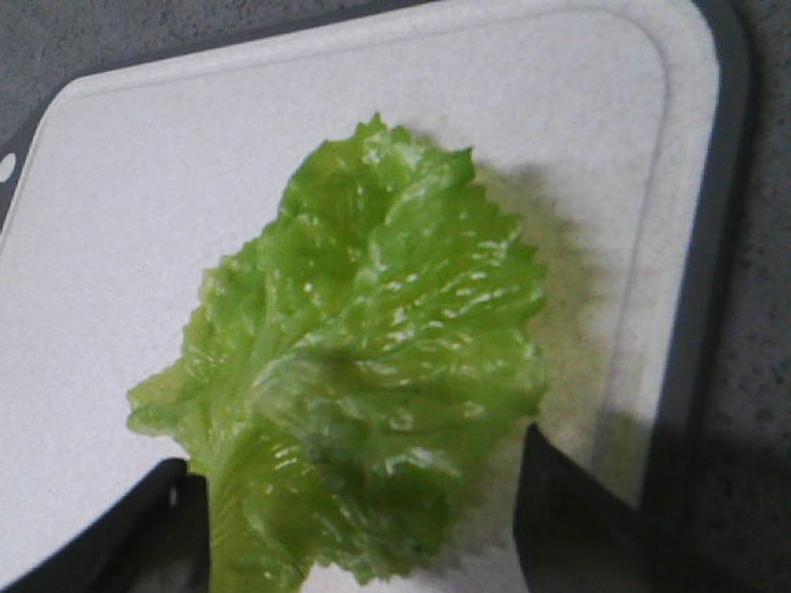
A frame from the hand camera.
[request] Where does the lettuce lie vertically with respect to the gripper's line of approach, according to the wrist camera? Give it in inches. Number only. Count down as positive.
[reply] -0.5
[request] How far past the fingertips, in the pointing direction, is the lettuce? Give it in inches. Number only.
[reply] 1.2
